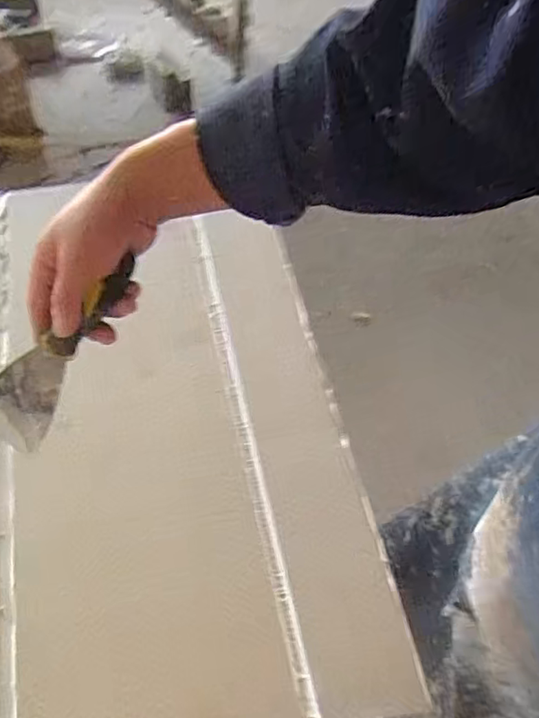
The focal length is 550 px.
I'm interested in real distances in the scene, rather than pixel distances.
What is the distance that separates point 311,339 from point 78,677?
1.589 ft

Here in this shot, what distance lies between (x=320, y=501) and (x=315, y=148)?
1.793 feet

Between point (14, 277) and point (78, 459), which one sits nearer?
point (78, 459)

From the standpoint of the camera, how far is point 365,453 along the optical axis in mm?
1619

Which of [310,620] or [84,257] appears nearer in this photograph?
[84,257]

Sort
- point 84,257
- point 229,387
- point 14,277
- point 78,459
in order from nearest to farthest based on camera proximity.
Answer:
point 84,257, point 78,459, point 229,387, point 14,277

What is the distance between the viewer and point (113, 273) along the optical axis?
1.528 feet

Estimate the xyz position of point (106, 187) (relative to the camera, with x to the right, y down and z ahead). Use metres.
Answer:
(-0.126, -0.120, 0.438)

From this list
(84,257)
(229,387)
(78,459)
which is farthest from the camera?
(229,387)

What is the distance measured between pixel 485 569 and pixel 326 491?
1.351 ft

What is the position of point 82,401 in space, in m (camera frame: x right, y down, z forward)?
(-0.225, 0.055, 0.635)

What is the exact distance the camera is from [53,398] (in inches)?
18.49

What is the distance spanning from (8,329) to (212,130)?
406 millimetres

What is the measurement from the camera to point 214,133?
0.442 m

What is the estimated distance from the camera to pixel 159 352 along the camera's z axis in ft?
2.327

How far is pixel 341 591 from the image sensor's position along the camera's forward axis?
30.62 inches

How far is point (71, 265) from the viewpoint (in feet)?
1.474

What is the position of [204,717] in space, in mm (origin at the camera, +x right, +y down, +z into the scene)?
(-58, 329, 438)

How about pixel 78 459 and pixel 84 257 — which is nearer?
pixel 84 257

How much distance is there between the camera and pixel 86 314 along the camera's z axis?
1.534 feet

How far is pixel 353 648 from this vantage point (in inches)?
28.38

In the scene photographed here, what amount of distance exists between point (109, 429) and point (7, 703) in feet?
1.019

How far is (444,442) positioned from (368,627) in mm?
983
